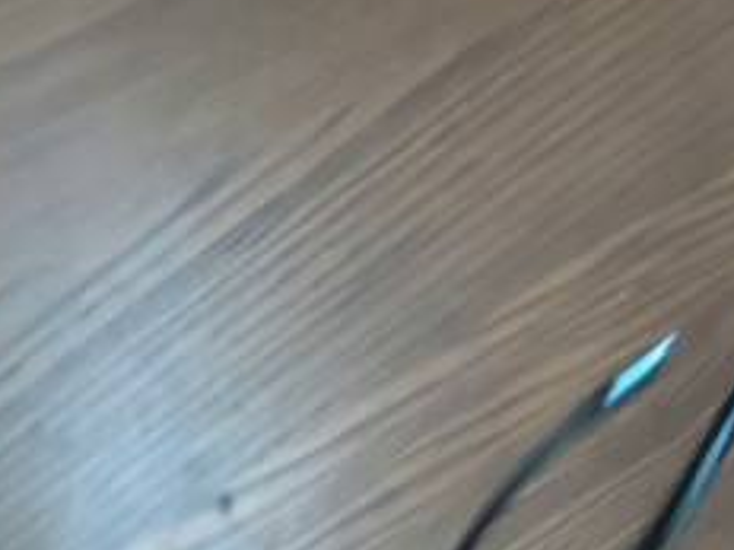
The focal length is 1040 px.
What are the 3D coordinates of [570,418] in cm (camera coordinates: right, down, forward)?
(9.0, 6.4, 48.0)

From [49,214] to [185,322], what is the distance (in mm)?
76

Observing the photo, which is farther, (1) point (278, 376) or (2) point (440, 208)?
(2) point (440, 208)

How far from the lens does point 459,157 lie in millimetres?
505

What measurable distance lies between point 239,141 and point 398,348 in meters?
0.119

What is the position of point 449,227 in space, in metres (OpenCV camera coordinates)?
(0.037, -0.023, 0.492)

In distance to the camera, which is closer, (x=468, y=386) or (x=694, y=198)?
(x=468, y=386)

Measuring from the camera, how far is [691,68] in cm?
56.3

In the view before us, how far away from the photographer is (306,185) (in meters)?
0.477

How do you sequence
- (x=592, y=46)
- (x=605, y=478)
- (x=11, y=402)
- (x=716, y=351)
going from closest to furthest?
(x=11, y=402) → (x=605, y=478) → (x=716, y=351) → (x=592, y=46)

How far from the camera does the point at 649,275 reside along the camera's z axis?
0.515 m

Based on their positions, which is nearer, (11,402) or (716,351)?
(11,402)

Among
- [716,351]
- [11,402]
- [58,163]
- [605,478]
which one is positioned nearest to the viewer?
[11,402]

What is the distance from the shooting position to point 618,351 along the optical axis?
1.632 ft

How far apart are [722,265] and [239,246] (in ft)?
0.793

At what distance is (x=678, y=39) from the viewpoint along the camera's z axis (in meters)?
0.566

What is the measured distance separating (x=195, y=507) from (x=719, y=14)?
389mm

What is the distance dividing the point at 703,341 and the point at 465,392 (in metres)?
0.126

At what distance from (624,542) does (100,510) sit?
0.744 ft

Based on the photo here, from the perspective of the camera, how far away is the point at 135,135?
460 mm

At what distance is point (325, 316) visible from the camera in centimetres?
46.0

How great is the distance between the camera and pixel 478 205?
1.641 feet

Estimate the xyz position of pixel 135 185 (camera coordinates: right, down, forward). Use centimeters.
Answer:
(-10.4, -4.0, 45.3)
